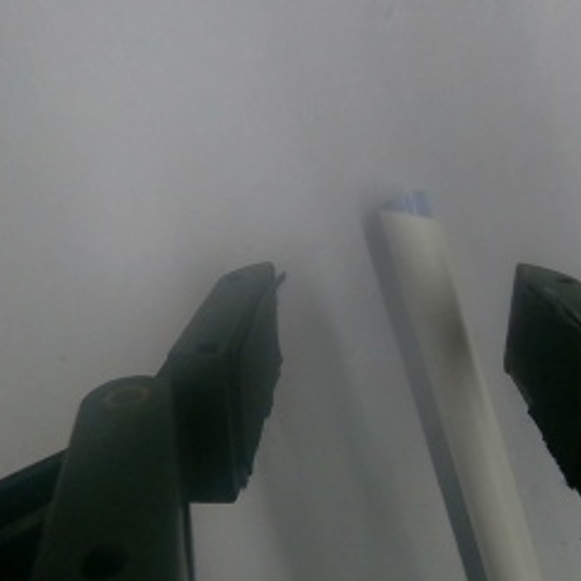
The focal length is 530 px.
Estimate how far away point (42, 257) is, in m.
0.119
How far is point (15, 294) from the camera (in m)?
0.118
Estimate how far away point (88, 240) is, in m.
0.121
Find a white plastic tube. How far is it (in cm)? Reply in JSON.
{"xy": [441, 349], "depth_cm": 13.1}
